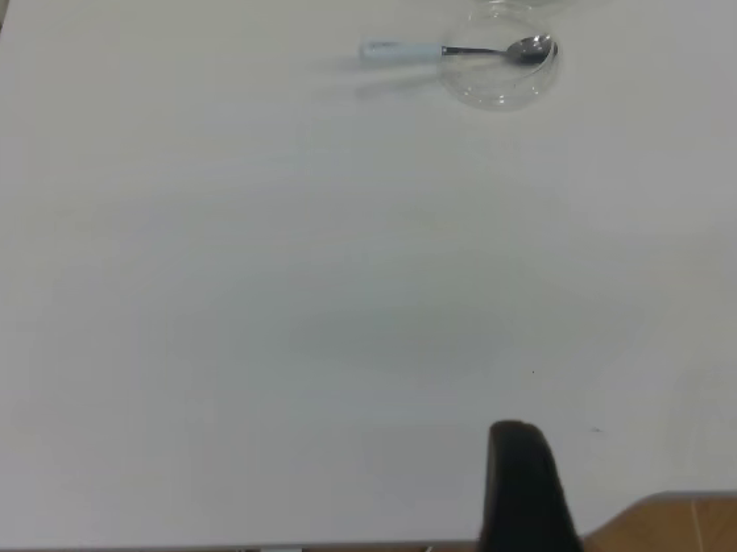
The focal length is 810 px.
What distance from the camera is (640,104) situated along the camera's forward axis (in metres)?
0.558

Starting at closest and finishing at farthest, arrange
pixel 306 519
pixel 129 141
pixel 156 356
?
pixel 306 519 < pixel 156 356 < pixel 129 141

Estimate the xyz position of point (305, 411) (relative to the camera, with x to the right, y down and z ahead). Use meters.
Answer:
(-0.037, 0.080, 0.474)

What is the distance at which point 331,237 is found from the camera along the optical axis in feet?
1.727

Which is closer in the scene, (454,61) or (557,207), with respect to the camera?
(557,207)

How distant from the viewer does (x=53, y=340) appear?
0.504m

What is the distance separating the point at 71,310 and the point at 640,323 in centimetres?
35.1

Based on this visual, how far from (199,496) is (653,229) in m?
0.322

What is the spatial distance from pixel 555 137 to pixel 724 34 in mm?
151

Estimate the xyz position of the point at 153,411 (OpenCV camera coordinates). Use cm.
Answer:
(-12.7, 8.1, 48.0)

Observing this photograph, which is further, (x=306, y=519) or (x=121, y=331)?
(x=121, y=331)

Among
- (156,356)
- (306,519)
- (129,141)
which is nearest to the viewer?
(306,519)

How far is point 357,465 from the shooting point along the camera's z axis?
0.458m

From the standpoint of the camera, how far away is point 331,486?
454mm

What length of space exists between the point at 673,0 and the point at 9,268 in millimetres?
499

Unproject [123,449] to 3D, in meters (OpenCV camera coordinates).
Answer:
(-0.142, 0.101, 0.470)

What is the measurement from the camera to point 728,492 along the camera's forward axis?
0.442 meters

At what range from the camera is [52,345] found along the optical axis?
1.650ft

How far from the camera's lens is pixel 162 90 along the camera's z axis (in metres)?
0.588

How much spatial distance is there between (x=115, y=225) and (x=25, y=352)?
0.098 m

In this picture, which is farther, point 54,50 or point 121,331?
point 54,50

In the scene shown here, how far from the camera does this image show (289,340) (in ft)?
1.625

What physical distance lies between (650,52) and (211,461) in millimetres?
410
